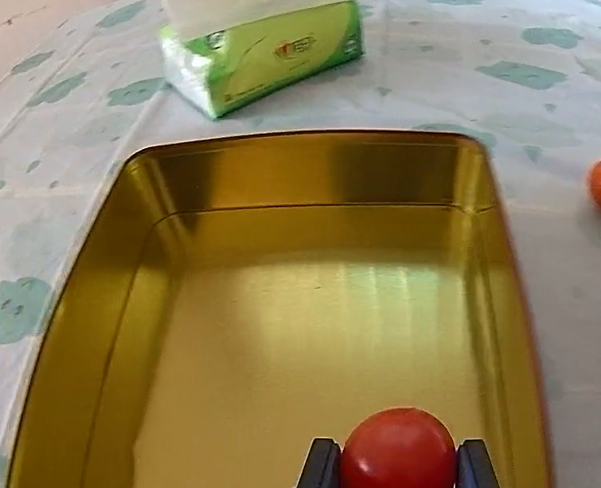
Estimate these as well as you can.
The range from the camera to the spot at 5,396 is 8.4 in.
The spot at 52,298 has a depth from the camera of 9.9 in.
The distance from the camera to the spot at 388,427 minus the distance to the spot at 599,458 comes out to -1.7 in.
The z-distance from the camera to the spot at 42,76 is 18.9 in.
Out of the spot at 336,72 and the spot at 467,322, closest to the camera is the spot at 467,322.
